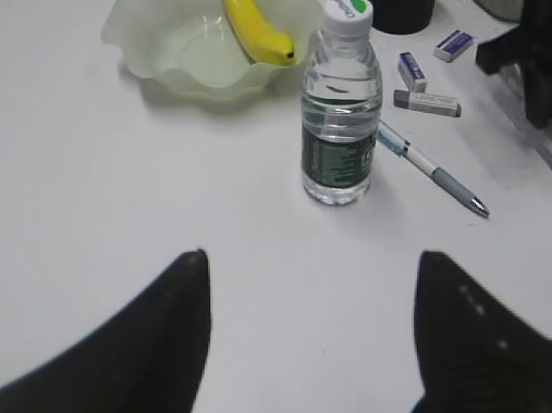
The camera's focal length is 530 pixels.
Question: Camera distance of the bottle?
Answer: 13.9 inches

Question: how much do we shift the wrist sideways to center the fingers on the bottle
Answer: 0.9 inches right

